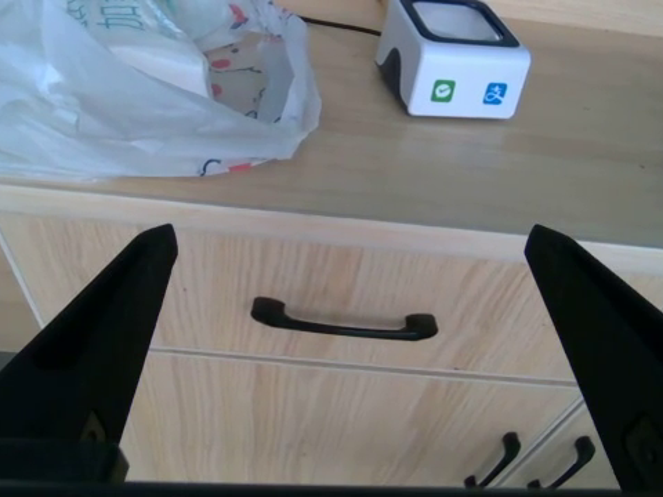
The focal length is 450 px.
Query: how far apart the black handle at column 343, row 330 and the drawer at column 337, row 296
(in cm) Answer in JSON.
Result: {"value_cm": 2.4}
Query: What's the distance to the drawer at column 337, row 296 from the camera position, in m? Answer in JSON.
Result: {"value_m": 0.271}
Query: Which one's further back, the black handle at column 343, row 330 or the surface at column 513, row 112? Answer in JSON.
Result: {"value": "surface at column 513, row 112"}
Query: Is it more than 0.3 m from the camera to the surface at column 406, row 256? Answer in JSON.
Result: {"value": false}
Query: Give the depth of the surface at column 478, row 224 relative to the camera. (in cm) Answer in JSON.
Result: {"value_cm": 26.7}
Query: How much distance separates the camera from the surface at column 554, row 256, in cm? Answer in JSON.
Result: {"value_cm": 11.7}
